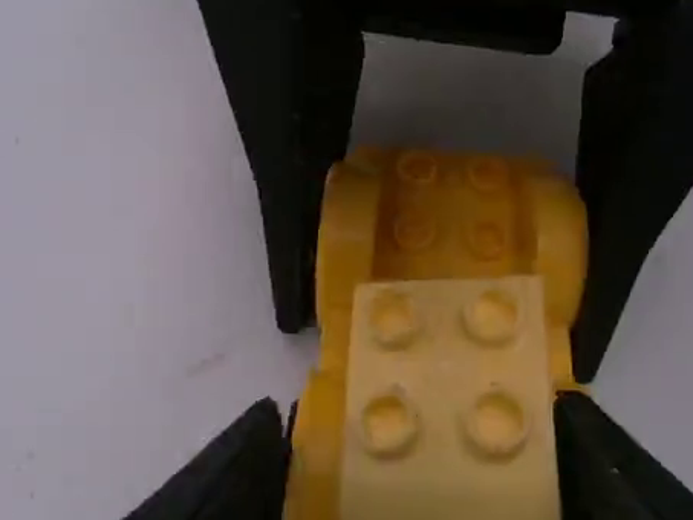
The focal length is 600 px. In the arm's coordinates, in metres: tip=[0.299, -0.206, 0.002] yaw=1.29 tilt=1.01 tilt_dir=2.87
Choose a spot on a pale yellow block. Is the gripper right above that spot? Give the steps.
Pale yellow block: pixel (450, 453)
Going straight down, the gripper lands at: (420, 427)
Error right in the image ≈ 0.005 m
Error up in the image ≈ -0.006 m
Image right, in the arm's axes = (cos(yaw), sin(yaw)) = (cos(1.29), sin(1.29)) = (0.277, 0.961)
Image up, in the arm's axes = (-sin(yaw), cos(yaw)) = (-0.961, 0.277)
Move = error right × image right + error up × image up = 0.005 × (0.277, 0.961) + (-0.006) × (-0.961, 0.277) = (0.007, 0.003) m
Target = tip + move = (0.299, -0.206) + (0.007, 0.003) = (0.306, -0.203) m
Length of the move = √(0.007² + 0.003²) = 0.008 m
Lined up (within 0.02 m)? 0.008 < 0.02, so yes
